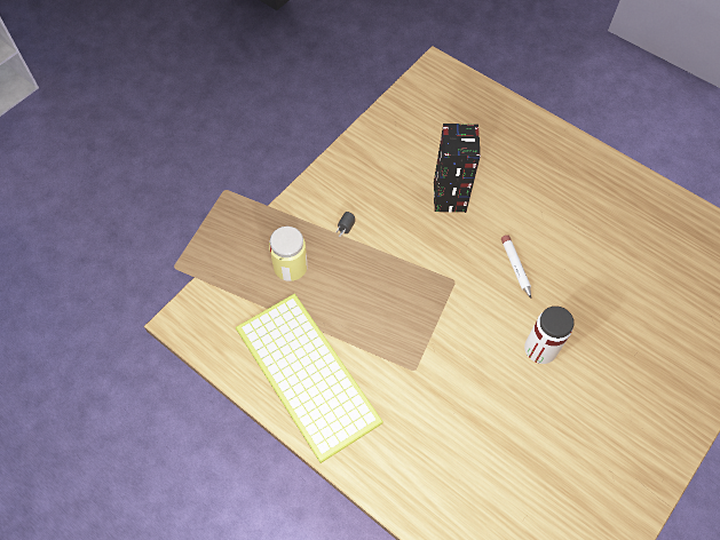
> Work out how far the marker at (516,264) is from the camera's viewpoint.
1.43 meters
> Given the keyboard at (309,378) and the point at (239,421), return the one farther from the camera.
The point at (239,421)
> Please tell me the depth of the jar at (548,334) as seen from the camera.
1.24 meters
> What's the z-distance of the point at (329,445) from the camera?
1.26 meters
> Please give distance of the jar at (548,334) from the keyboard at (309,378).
0.42 meters
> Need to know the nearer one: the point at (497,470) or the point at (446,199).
The point at (497,470)
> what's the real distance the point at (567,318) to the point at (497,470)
0.29 meters
